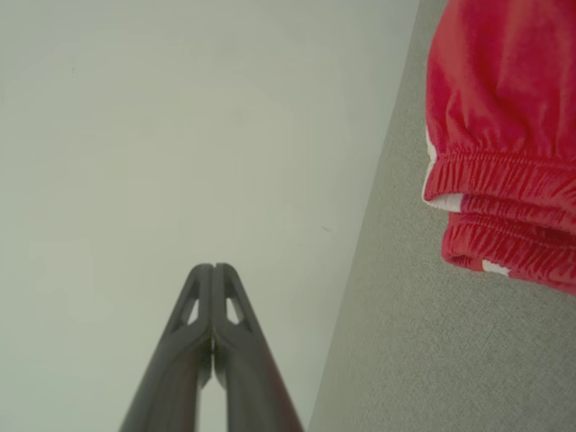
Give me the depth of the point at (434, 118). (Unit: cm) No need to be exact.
20 centimetres.

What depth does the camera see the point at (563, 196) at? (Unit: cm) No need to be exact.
13 centimetres.

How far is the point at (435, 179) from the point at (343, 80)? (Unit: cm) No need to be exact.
40 centimetres.

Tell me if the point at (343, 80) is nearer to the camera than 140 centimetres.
Yes.

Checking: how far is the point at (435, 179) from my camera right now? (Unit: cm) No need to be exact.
18 centimetres.

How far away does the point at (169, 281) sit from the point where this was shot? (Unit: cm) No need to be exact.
61 centimetres.

